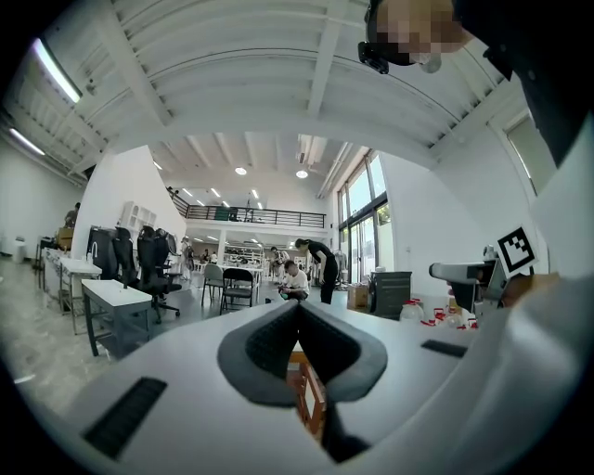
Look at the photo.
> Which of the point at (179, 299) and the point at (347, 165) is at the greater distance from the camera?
The point at (347, 165).
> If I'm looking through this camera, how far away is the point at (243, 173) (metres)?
5.68 m.
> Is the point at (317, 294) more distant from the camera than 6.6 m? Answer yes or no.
No.
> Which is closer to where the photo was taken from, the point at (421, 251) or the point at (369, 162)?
The point at (421, 251).
